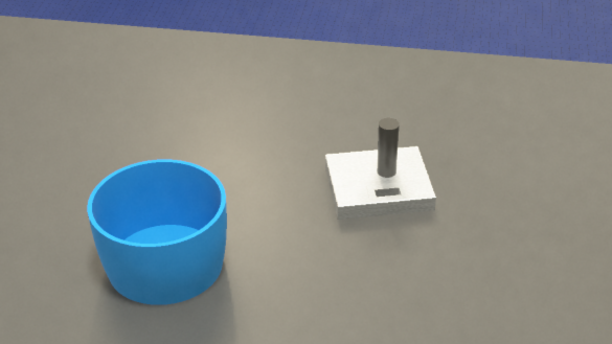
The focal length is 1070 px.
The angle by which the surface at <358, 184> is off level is 0 degrees.
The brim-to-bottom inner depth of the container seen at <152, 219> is 0.046 meters.
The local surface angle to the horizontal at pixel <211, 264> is 83 degrees.
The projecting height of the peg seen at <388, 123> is 0.038 meters.
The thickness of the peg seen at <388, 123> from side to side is 0.013 meters.
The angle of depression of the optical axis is 38 degrees.
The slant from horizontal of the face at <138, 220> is 81 degrees.
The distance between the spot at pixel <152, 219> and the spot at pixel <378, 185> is 0.144 meters.
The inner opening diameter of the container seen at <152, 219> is 0.074 meters.
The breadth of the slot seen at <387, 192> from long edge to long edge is 0.007 meters.
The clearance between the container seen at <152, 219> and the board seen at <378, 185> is 0.075 meters.
